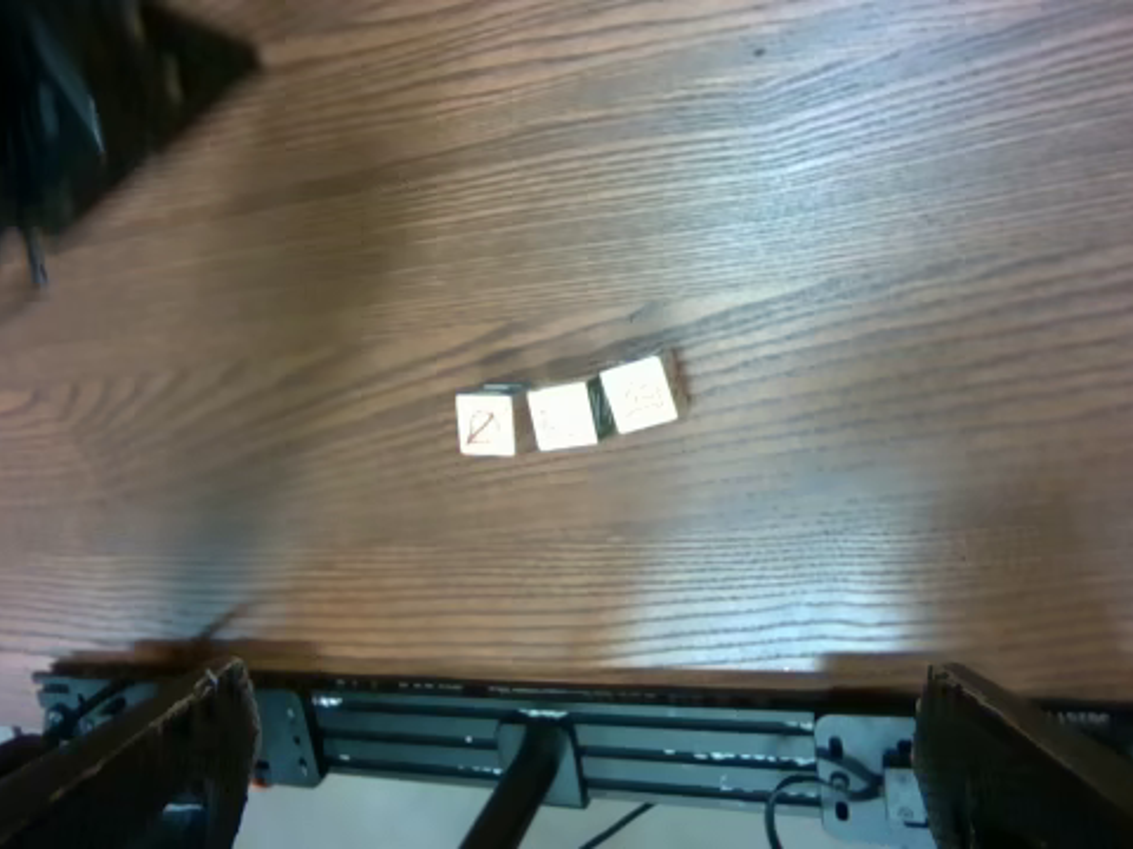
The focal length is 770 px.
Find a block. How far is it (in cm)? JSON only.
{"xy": [643, 390], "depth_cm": 35.2}
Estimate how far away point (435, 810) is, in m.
0.485
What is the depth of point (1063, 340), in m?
0.319
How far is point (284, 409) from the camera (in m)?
0.456
